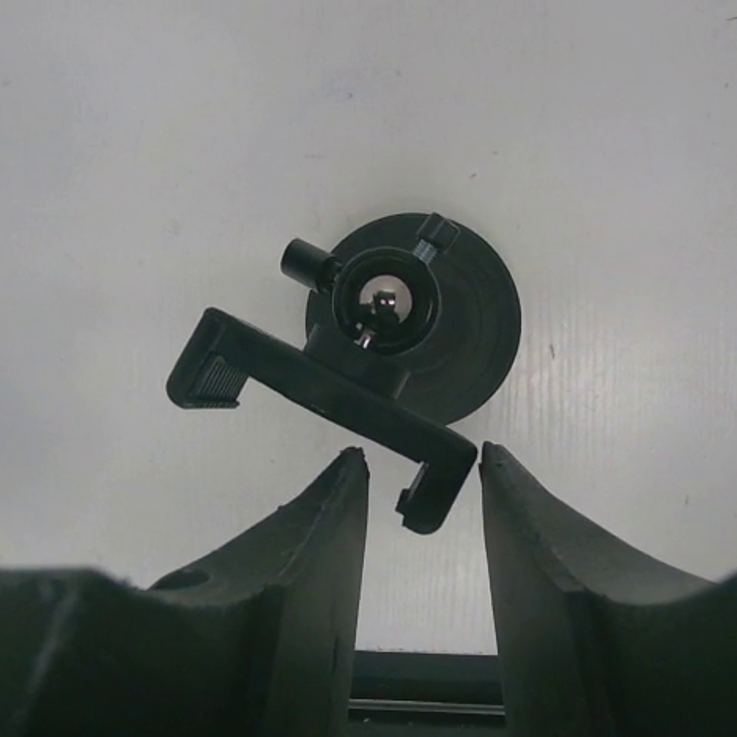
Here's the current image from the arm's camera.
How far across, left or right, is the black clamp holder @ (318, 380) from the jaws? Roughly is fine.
left: 24 mm

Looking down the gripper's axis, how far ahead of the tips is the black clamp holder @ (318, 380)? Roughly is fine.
10 mm

